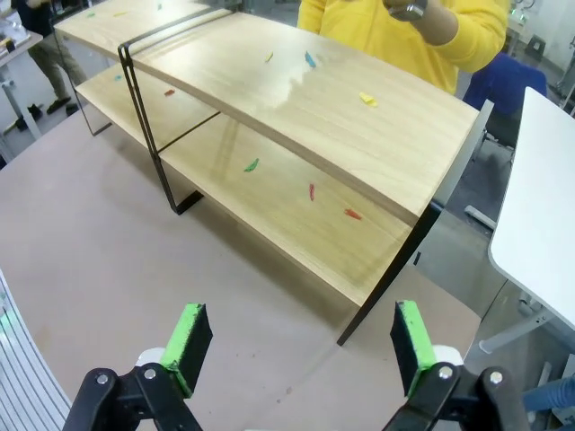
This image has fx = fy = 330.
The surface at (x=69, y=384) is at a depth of 415 mm.
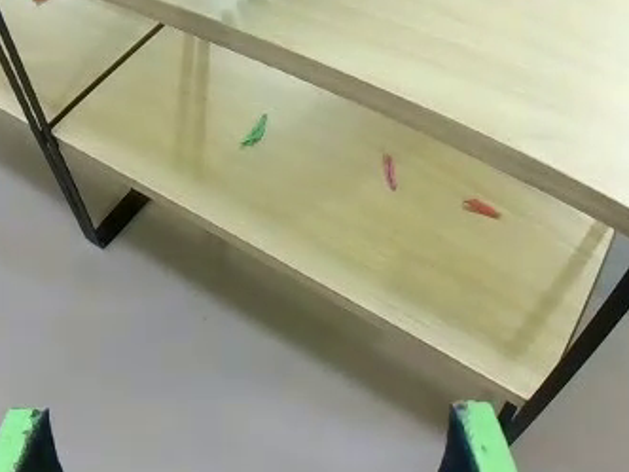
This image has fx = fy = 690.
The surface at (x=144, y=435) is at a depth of 528 mm.
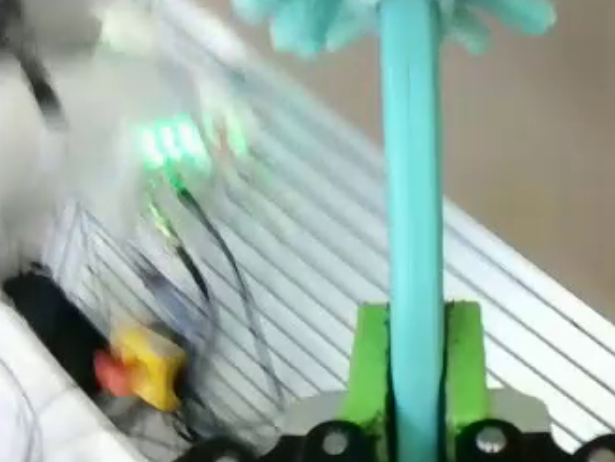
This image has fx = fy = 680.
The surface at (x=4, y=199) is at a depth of 532 mm.
